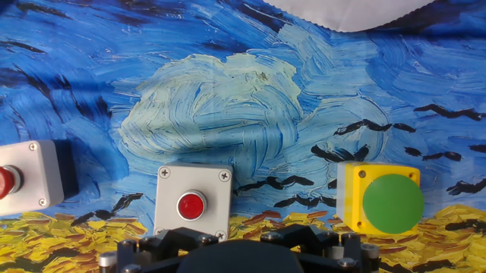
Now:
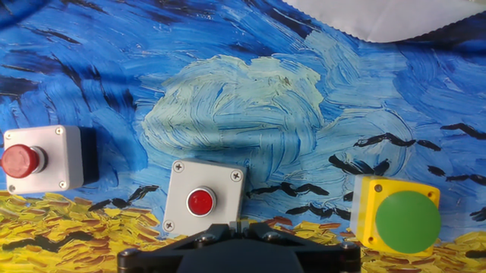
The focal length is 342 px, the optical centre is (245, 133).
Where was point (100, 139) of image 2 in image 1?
[76, 151]
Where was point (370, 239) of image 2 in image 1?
[359, 223]
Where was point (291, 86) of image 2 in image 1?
[269, 81]
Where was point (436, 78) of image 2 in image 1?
[406, 63]
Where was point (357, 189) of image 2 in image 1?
[340, 176]
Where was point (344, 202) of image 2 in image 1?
[329, 190]
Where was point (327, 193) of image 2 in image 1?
[312, 183]
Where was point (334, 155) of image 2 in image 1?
[316, 146]
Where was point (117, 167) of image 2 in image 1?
[97, 178]
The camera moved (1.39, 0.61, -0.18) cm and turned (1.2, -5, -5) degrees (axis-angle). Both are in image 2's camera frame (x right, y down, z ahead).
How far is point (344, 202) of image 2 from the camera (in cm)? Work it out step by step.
Match in image 1: (329, 190)
Lens distortion: small
Without the rotation = (329, 190) rotated by (-1.2, 5, 5) degrees = (356, 208)
Parallax in x = 356 - 344 = 12 px
Pixels from centre = 356 - 245 = 111 px
Depth = (focal length × move right - pixels from centre × move ahead) / parallax = (342 × 1.39 - 111 × (-0.18)) / 12 = (475.38 - (-19.98)) / 12 = 495.36 / 12 = 41.3 cm
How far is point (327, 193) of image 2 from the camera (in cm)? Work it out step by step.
Match in image 1: (312, 183)
Lens distortion: small
Without the rotation = (312, 183) rotated by (-1.2, 5, 5) degrees = (339, 199)
Parallax in x = 339 - 327 = 12 px
Pixels from centre = 339 - 245 = 94 px
Depth = (focal length × move right - pixels from centre × move ahead) / parallax = (342 × 1.39 - 94 × (-0.18)) / 12 = (475.38 - (-16.92)) / 12 = 492.3 / 12 = 41.0 cm
